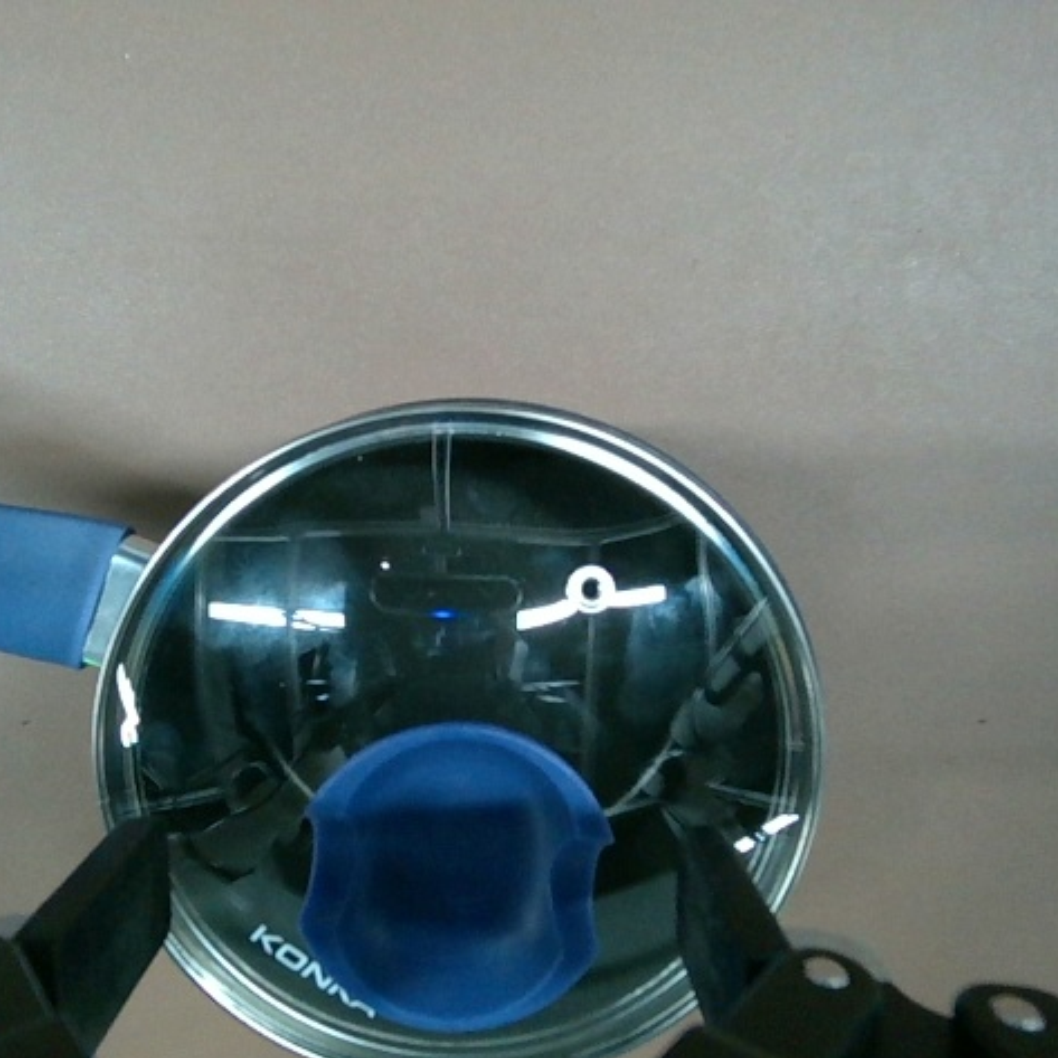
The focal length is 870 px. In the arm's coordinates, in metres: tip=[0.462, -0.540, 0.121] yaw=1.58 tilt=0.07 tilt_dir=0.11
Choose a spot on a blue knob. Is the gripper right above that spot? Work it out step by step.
Blue knob: pixel (455, 877)
Going straight down, the gripper lands at: (424, 874)
Error right in the picture ≈ 0.006 m
Error up in the picture ≈ 0.002 m
Picture right, in the arm's axes = (cos(yaw), sin(yaw)) = (cos(1.58), sin(1.58)) = (-0.009, 1.000)
Picture up, in the arm's axes = (-sin(yaw), cos(yaw)) = (-1.000, -0.009)
Move = error right · picture right + error up · picture up = 0.006 · (-0.009, 1.000) + 0.002 · (-1.000, -0.009) = (-0.002, 0.006) m
New position = tip + move = (0.462, -0.540) + (-0.002, 0.006) = (0.460, -0.534) m
Length of the move = √((-0.002)² + 0.006²) = 0.006 m
Lined up (within 0.02 m)? 0.006 < 0.02, so yes
